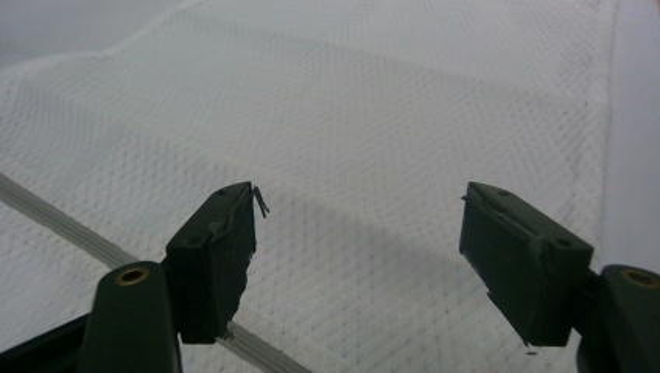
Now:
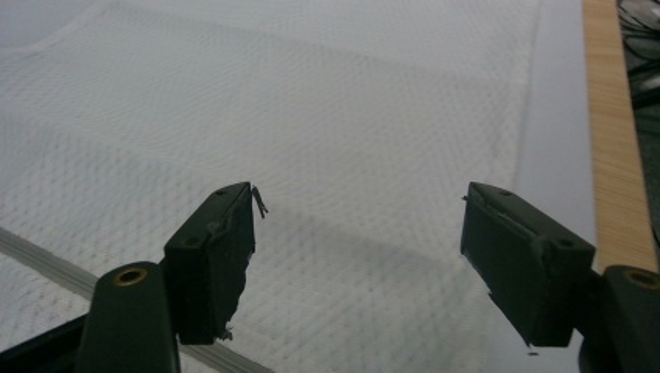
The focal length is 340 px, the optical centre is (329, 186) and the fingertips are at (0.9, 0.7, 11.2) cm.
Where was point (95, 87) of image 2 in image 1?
[162, 89]
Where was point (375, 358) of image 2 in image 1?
out of view
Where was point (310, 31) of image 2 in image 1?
[372, 43]
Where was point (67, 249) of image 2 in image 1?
[135, 245]
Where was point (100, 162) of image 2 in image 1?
[168, 160]
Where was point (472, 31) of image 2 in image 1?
[541, 48]
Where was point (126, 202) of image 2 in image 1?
[193, 202]
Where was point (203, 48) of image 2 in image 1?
[265, 57]
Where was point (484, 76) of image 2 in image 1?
[559, 94]
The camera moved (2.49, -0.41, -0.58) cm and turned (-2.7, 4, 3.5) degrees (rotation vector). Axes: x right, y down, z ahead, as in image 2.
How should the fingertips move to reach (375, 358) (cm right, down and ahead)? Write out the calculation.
In image 1: out of view, so can't triangulate
Depth by eye ≈ 14.5 cm
Right of the camera = (x − centre x) × depth ÷ focal length = (375 − 329) × 14.5 ÷ 340 = 2.0 cm
Down from the camera = (y − centre y) × depth ÷ focal length = (358 − 186) × 14.5 ÷ 340 = 7.3 cm
From the fingertips = (right, down, depth) − fingertips = (2.0, 7.3, 14.5) − (0.9, 0.7, 11.2) = (1.1, 6.6, 3.3) cm
Would closing now pinch that exact spot? no
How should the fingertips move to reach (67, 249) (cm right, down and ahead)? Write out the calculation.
In image 1: (135, 245)
Lens distortion: small
With the camera's turn undone = (135, 245) rotated by (2.7, -4, -3.5) degrees = (108, 244)
Shift in x = 108 − 67 = 41 px
Pixels from centre = 108 − 329 = -221 px
Depth = (focal length × move right − pixels from centre × move ahead) ÷ shift = (340 × 2.49 − (-221) × (-0.58)) ÷ 41 = (846.6 − 128.18) ÷ 41 = 718.42 ÷ 41 = 17.5 cm
Right of the camera = (x − centre x) × depth ÷ focal length = (67 − 329) × 17.5 ÷ 340 = -13.5 cm
Down from the camera = (y − centre y) × depth ÷ focal length = (249 − 186) × 17.5 ÷ 340 = 3.2 cm
From the fingertips = (right, down, depth) − fingertips = (-13.5, 3.2, 17.5) − (0.9, 0.7, 11.2) = (-14.4, 2.5, 6.3) cm
Would closing now pinch that exact spot? no
